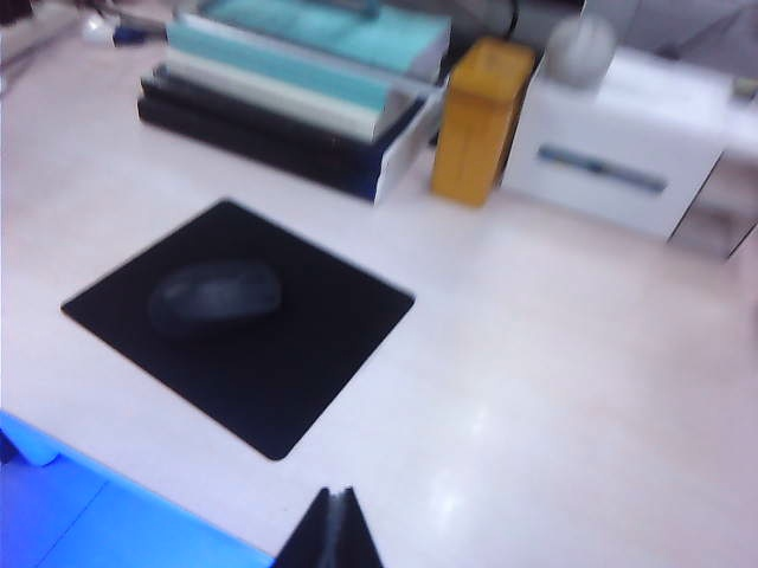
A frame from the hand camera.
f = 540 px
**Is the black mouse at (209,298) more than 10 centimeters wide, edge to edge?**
no

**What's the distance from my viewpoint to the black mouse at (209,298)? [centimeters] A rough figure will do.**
I'd say 40 centimeters.

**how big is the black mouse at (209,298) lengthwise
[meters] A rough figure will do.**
Best guess, 0.10 meters.

